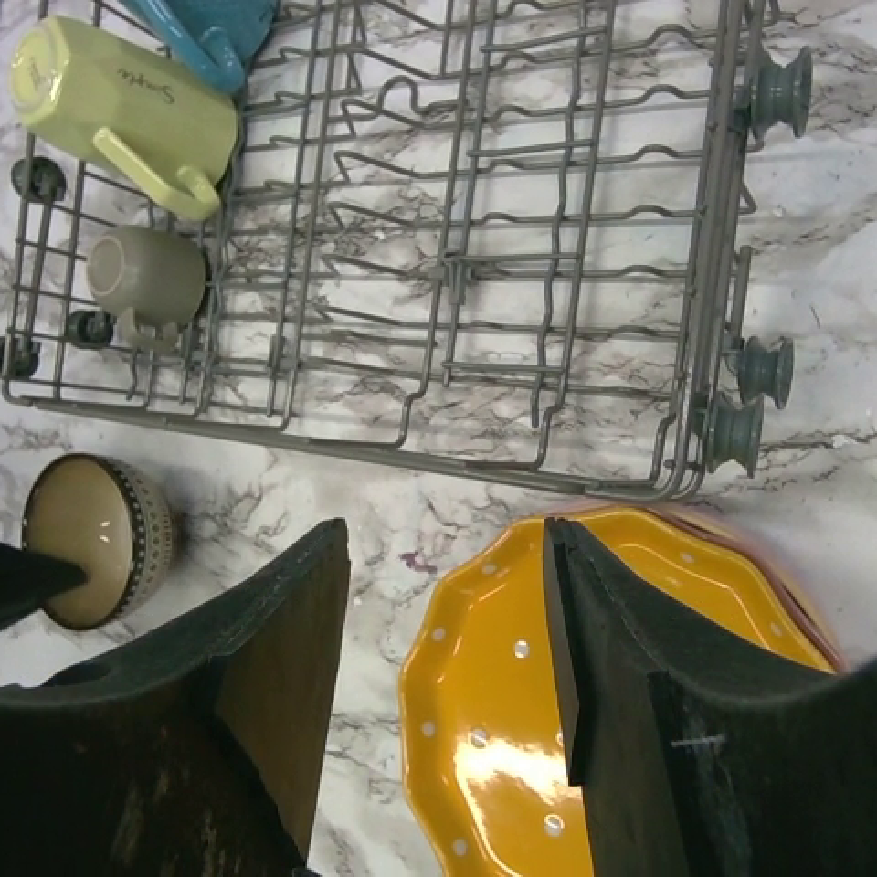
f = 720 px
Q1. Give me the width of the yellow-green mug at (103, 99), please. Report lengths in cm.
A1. About 7.5 cm.

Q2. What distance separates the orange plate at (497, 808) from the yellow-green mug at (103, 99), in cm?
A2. About 43.6 cm.

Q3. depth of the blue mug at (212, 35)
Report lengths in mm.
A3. About 442 mm.

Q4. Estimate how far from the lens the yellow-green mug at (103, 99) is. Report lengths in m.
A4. About 0.406 m.

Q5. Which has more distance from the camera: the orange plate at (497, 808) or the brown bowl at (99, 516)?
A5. The brown bowl.

